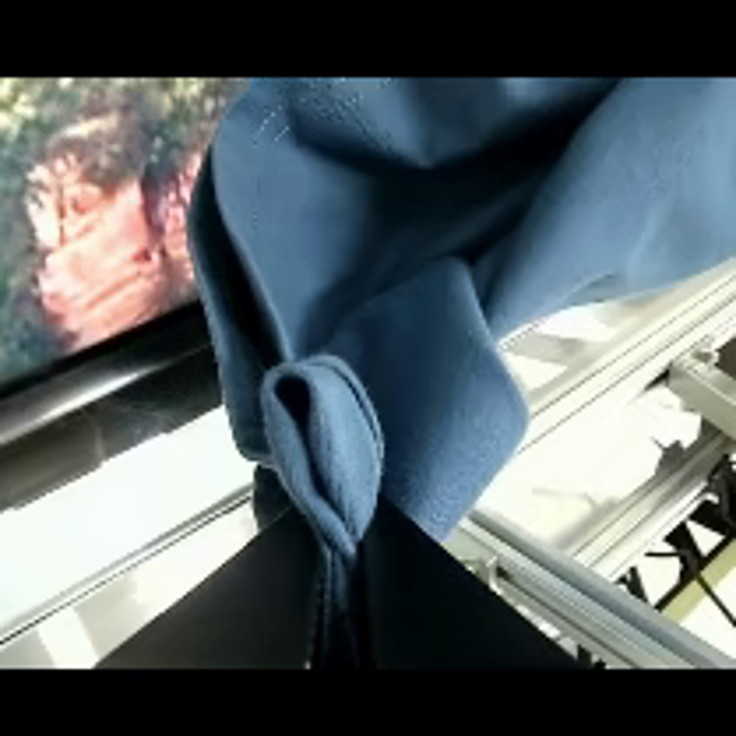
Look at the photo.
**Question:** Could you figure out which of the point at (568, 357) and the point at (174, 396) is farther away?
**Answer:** The point at (568, 357).

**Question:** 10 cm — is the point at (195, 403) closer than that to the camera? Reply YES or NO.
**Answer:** NO.

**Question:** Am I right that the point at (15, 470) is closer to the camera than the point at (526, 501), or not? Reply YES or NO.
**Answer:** YES.

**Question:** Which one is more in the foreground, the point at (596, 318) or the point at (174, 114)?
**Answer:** The point at (174, 114).

